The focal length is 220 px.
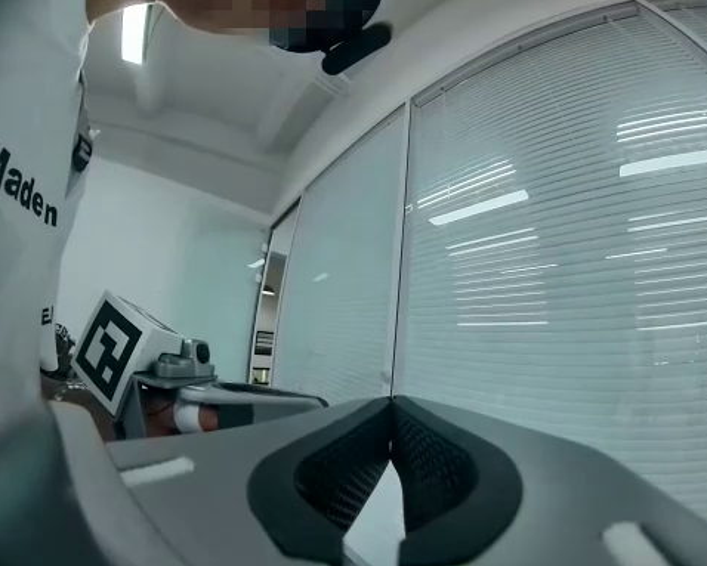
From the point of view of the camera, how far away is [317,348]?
1147 millimetres

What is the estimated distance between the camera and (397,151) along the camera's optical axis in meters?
0.97

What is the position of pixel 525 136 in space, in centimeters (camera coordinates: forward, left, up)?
(47.1, -49.0, 45.0)

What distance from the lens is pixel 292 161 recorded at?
9.079ft

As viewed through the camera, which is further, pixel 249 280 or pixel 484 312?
pixel 249 280

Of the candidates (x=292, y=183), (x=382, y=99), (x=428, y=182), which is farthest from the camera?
(x=292, y=183)

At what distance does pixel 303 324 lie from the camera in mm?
1344

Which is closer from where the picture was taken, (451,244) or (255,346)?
(451,244)

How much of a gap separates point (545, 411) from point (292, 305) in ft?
4.95

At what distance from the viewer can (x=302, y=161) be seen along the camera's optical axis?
7.655ft

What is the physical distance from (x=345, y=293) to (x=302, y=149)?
230.9 centimetres

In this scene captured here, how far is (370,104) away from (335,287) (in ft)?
4.38

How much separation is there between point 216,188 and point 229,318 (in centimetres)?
160.9

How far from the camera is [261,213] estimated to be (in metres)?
2.87

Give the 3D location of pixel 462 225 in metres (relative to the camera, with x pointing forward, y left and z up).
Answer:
(0.607, -0.322, 0.178)

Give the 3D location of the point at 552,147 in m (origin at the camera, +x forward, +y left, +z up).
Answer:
(0.403, -0.519, 0.385)

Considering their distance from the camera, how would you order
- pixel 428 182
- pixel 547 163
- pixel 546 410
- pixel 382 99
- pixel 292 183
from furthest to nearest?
pixel 292 183 → pixel 382 99 → pixel 428 182 → pixel 547 163 → pixel 546 410

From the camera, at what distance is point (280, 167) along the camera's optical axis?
3.07 metres

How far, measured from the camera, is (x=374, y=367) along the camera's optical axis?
2.497 feet

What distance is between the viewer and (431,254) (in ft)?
2.24

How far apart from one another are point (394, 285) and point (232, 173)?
298.6cm

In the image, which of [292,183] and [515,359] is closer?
[515,359]

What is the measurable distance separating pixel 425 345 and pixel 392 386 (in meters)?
0.17
